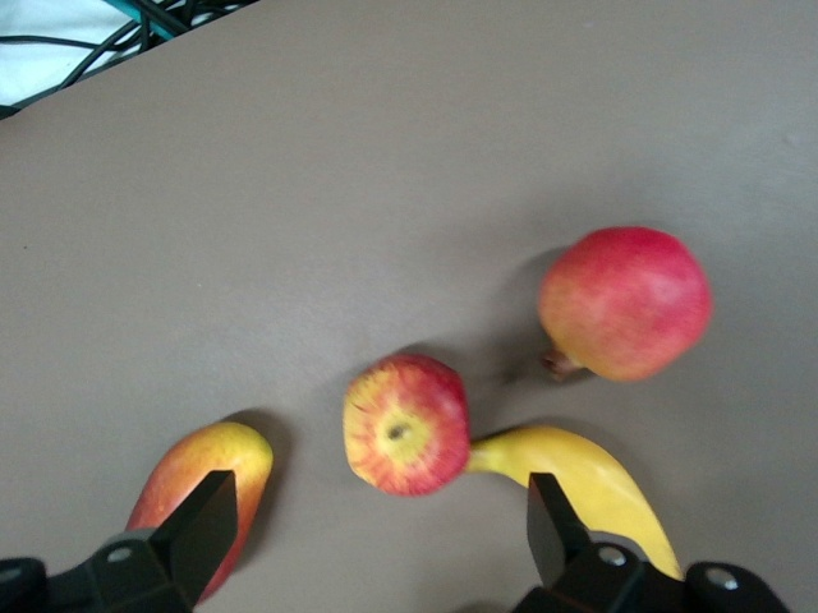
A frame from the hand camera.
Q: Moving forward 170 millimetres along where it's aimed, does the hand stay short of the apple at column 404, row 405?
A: No
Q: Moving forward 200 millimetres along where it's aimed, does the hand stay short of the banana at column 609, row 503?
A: No
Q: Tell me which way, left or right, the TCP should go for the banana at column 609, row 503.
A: right
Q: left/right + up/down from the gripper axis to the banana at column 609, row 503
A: 112 millimetres right; 45 millimetres down
